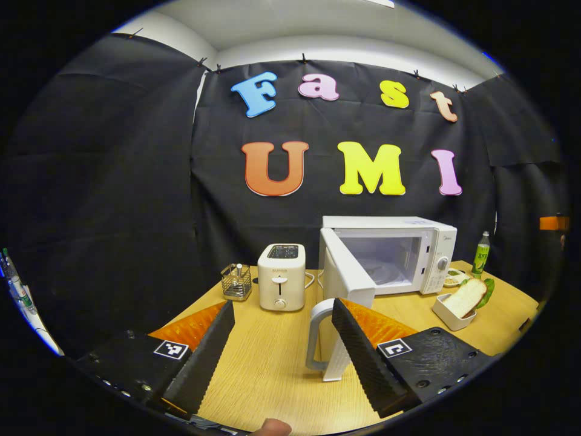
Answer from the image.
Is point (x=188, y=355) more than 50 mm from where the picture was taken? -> yes
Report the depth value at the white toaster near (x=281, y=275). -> 436 mm
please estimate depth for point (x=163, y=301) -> 640 mm
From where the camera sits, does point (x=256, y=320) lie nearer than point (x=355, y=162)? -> yes
